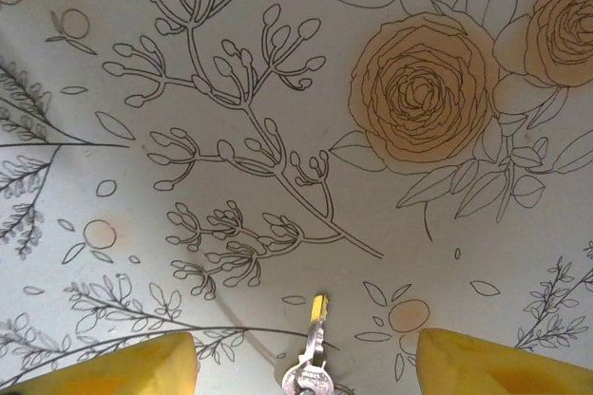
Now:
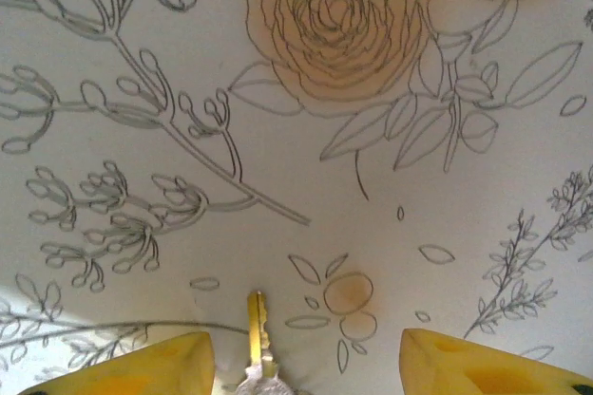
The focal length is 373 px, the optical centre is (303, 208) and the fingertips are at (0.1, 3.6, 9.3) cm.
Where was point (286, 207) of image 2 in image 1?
[365, 243]
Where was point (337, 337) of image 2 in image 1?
[396, 351]
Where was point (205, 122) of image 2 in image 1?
[309, 174]
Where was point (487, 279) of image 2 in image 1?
[526, 312]
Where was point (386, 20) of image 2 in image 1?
[458, 102]
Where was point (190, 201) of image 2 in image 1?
[290, 234]
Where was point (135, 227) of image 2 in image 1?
[245, 252]
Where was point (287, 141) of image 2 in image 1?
[371, 192]
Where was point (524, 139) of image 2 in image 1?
[566, 198]
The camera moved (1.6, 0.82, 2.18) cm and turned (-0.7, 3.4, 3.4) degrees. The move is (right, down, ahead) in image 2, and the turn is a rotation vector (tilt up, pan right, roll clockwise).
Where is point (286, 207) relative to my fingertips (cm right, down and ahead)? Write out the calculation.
Match in image 1: (365, 243)
Lens distortion: small
With the camera's turn undone = (365, 243) rotated by (0.7, -3.4, -3.4) degrees = (344, 235)
Disparity in x = 344 - 286 = 58 px
Pixels from centre = 344 - 303 = 41 px
Depth = (focal length * move right - pixels from centre * move ahead) / disparity = (373 * 1.6 - 41 * 2.18) / 58 = (596.8 - 89.38) / 58 = 507.42 / 58 = 8.7 cm
Right of the camera = (x - centre x) * depth / focal length = (286 - 303) * 8.7 / 373 = -0.4 cm
Down from the camera = (y - centre y) * depth / focal length = (207 - 208) * 8.7 / 373 = 0.0 cm
Offset = (right, down, depth) - fingertips = (-0.4, 0.0, 8.7) - (0.1, 3.6, 9.3) = (-0.5, -3.6, -0.6) cm
Is that point where the fingertips would close? no
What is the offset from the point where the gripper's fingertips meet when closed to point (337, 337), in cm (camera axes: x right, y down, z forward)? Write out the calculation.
Match in image 1: (396, 351)
Lens distortion: small
With the camera's turn undone = (396, 351) rotated by (0.7, -3.4, -3.4) degrees = (380, 339)
Disparity in x = 380 - 337 = 43 px
Pixels from centre = 380 - 303 = 77 px
Depth = (focal length * move right - pixels from centre * move ahead) / disparity = (373 * 1.6 - 77 * 2.18) / 43 = (596.8 - 167.86) / 43 = 428.94 / 43 = 10.0 cm
Right of the camera = (x - centre x) * depth / focal length = (337 - 303) * 10.0 / 373 = 0.9 cm
Down from the camera = (y - centre y) * depth / focal length = (337 - 208) * 10.0 / 373 = 3.5 cm
Offset = (right, down, depth) - fingertips = (0.9, 3.5, 10.0) - (0.1, 3.6, 9.3) = (0.8, -0.1, 0.7) cm
Is that point where the fingertips would close? maybe
